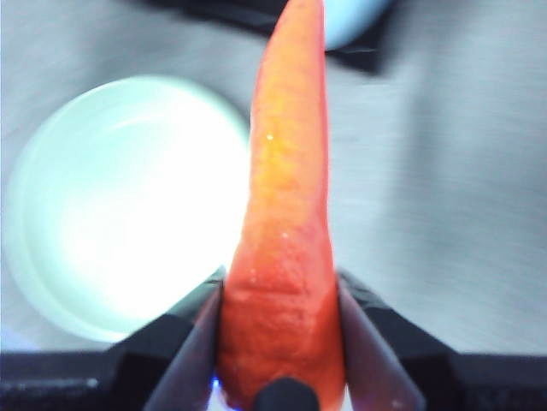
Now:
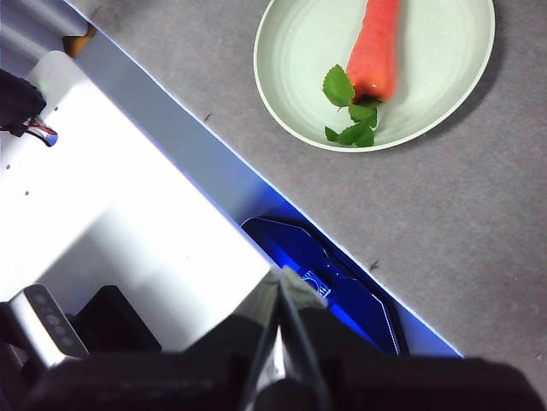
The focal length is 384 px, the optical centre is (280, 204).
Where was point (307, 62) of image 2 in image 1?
[88, 226]
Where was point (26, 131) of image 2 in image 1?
out of view
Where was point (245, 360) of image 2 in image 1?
on the gripper
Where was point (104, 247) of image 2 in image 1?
out of view
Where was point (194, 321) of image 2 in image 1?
out of view
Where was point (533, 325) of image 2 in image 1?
out of view
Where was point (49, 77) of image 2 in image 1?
out of view
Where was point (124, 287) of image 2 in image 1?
out of view
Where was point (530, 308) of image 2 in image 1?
out of view
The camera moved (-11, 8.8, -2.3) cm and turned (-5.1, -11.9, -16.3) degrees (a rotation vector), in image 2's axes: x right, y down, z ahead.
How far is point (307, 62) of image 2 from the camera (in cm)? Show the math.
In image 1: (88, 226)
Lens distortion: small
With the camera's turn undone = (88, 226) rotated by (5.1, 11.9, 16.3) degrees = (184, 152)
Shift in x = 184 − 307 = -123 px
Pixels from centre = 184 − 280 = -96 px
Depth = (focal length × move right − pixels from centre × move ahead) / shift = (384 × (-11) − (-96) × (-2.3)) / (-123) = (-4224 − 220.8) / (-123) = -4444.8 / (-123) = 36.1 cm
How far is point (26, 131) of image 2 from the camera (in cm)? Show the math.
In image 1: out of view, so can't triangulate
Depth ≈ 45.9 cm
